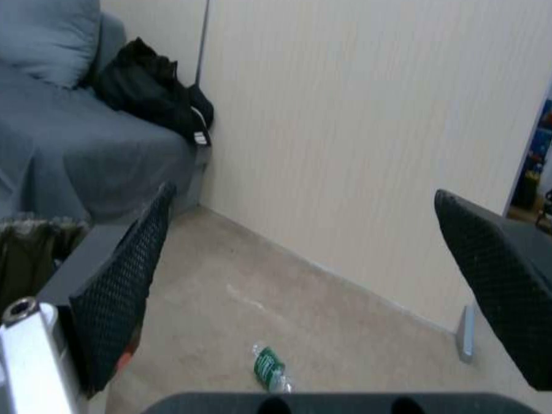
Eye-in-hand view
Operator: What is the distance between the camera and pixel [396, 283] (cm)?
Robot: About 122.3 cm
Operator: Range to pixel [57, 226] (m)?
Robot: About 0.523 m
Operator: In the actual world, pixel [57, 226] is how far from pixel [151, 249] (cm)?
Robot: About 54.4 cm
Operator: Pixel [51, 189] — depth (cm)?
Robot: About 73.7 cm
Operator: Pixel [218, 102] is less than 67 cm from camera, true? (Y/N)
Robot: N
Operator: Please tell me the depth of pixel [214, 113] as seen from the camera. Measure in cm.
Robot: About 139.3 cm
